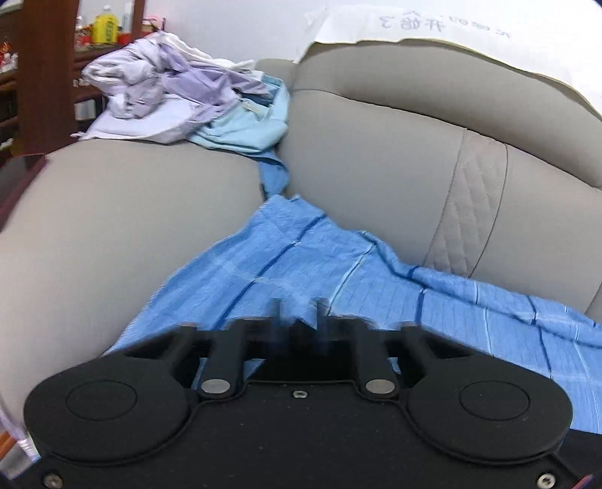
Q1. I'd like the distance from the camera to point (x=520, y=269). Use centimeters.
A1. ~32.4 centimeters

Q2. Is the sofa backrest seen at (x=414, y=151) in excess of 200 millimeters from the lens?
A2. Yes

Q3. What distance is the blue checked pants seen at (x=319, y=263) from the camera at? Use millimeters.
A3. ~367 millimeters

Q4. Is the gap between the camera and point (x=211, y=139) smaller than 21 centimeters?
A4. No

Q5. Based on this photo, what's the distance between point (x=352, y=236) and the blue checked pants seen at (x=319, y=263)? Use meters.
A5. ~0.075 meters

